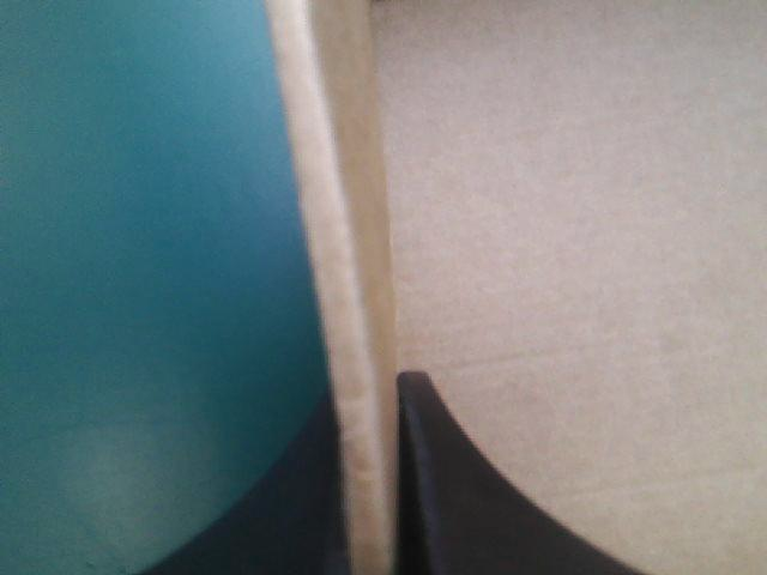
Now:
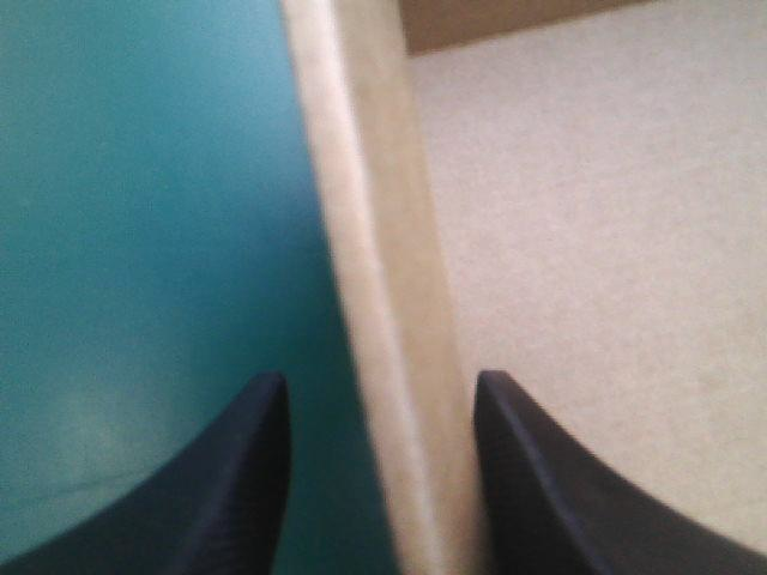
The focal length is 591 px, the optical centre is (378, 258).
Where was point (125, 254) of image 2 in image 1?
[106, 220]
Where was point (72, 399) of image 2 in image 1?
[64, 345]
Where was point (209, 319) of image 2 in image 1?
[177, 272]
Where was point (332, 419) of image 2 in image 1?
[285, 355]
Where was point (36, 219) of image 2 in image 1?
[33, 194]
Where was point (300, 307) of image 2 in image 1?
[253, 259]
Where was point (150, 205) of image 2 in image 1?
[125, 178]
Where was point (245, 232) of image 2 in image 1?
[204, 198]
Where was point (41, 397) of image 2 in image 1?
[38, 344]
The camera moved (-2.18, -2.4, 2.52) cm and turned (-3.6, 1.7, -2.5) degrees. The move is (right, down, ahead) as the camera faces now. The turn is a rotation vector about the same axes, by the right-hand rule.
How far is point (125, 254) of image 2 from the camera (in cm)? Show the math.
Match in image 1: (106, 220)
Lens distortion: small
Corrected for the turn = (106, 220) rotated by (3.6, -1.7, 2.5) degrees = (85, 169)
Disparity in y = 169 − 254 = -85 px
Pixels from centre = 169 − 258 = -89 px
Depth = (focal length × move down − pixels from centre × move ahead) ÷ disparity = (591 × (-2.4) − (-89) × 2.52) ÷ (-85) = (-1418.4 − (-224.28)) ÷ (-85) = -1194.12 ÷ (-85) = 14.0 cm
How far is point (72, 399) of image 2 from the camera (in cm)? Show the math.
Match in image 1: (64, 345)
Lens distortion: small
Corrected for the turn = (64, 345) rotated by (3.6, -1.7, 2.5) degrees = (41, 294)
Disparity in y = 294 − 399 = -105 px
Pixels from centre = 294 − 258 = 36 px
Depth = (focal length × move down − pixels from centre × move ahead) ÷ disparity = (591 × (-2.4) − 36 × 2.52) ÷ (-105) = (-1418.4 − 90.72) ÷ (-105) = -1509.12 ÷ (-105) = 14.4 cm
